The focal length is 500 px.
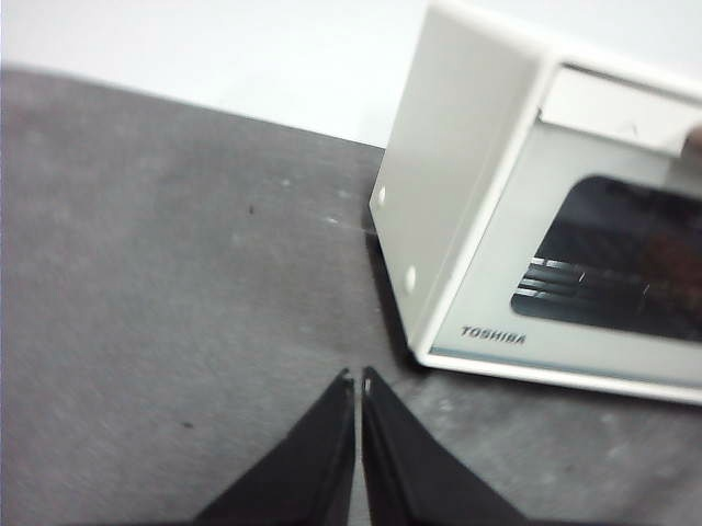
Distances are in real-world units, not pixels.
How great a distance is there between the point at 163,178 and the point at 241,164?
0.317 feet

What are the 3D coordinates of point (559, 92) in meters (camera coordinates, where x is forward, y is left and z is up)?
(0.212, -0.085, 0.072)

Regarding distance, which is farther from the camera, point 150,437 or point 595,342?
point 595,342

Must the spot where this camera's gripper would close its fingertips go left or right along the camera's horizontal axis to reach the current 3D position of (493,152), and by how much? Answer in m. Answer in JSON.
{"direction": "right", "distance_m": 0.063}

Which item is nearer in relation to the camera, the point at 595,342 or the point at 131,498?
the point at 131,498

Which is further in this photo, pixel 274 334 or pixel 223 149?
pixel 223 149

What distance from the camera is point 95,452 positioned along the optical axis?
0.727ft

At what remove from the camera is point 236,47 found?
2.052ft

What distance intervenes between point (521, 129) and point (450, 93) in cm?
9.3

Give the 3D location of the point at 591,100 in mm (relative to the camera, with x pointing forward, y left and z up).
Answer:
(215, -100, 70)

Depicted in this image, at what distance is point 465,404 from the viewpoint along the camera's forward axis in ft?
1.03

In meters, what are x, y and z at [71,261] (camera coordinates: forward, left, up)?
(0.325, 0.186, 0.001)

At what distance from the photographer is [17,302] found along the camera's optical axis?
0.927 feet

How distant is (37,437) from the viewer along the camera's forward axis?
220 mm

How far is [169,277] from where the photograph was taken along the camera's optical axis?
1.108 ft

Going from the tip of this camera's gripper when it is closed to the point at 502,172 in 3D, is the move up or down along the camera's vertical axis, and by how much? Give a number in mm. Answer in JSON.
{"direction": "up", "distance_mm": 69}

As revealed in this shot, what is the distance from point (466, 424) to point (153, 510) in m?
0.17

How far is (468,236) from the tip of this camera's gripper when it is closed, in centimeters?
13.5

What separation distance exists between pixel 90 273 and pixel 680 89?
338mm

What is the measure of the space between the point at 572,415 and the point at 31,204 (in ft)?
1.34

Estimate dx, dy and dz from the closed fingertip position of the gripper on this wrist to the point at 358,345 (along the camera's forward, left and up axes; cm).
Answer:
(20.0, 0.1, -2.8)

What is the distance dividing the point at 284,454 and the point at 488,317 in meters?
0.22

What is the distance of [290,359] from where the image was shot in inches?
11.96

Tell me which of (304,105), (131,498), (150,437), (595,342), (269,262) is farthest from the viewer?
(304,105)

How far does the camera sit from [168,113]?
0.60 meters

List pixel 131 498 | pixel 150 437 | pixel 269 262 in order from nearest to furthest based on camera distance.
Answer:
pixel 131 498 < pixel 150 437 < pixel 269 262

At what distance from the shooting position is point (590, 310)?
289 mm
